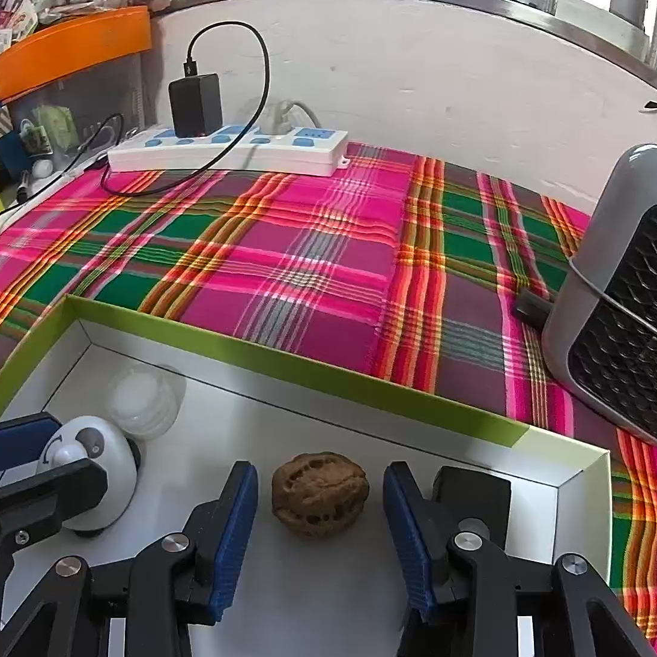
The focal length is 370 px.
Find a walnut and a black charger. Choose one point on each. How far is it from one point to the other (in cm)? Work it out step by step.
Walnut: pixel (320, 492), depth ≈ 10.5 cm
Black charger: pixel (194, 96), depth ≈ 25.9 cm
Gap in the image plane ≈ 32.2 cm
Depth gap = 25.9 − 10.5 = 15.4 cm
Distance = √(gap in the image plane² + depth gap²) = √(32.2² + 15.4²) = 35.7 cm
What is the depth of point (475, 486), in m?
0.109
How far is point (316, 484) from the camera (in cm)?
10.6
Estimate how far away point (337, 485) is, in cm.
10.7
